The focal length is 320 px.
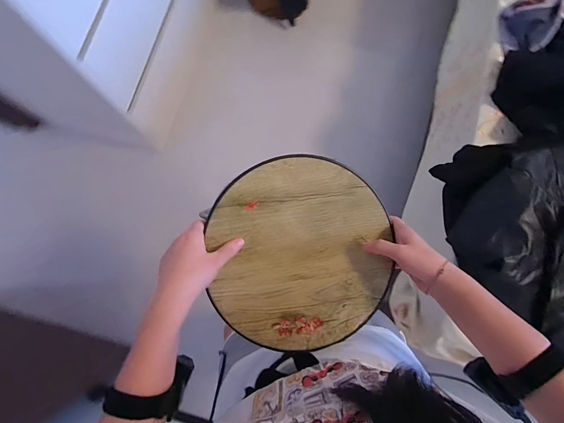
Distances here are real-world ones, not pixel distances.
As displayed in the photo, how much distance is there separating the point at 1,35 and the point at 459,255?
1.633 metres

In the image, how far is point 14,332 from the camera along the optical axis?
4.630 ft

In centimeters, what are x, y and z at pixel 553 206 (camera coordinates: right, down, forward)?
(55.1, -1.0, 65.7)

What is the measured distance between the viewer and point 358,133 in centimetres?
168.6

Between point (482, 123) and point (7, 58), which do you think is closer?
point (482, 123)

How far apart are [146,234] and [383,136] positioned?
1585mm

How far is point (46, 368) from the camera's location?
4.914 feet

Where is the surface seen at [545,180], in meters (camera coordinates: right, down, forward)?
(0.547, -0.063, 0.671)

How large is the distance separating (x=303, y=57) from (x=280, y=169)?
1377 mm

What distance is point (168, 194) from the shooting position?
2177 mm

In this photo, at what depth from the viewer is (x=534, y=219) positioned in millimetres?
654

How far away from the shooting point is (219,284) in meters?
0.457

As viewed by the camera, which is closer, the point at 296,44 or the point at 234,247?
the point at 234,247

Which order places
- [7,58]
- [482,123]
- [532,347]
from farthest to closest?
[7,58], [482,123], [532,347]

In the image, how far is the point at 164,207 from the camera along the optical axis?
2.178m

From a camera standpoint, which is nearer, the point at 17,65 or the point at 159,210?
the point at 17,65

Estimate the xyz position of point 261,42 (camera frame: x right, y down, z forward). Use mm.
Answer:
(-99, -795, 1522)

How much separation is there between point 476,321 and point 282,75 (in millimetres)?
1515

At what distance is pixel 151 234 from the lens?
2.137 meters

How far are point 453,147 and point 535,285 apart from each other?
0.432 metres

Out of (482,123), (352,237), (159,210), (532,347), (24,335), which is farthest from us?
(159,210)

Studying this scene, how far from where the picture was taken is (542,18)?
2.641 ft

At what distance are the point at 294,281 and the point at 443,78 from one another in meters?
0.966
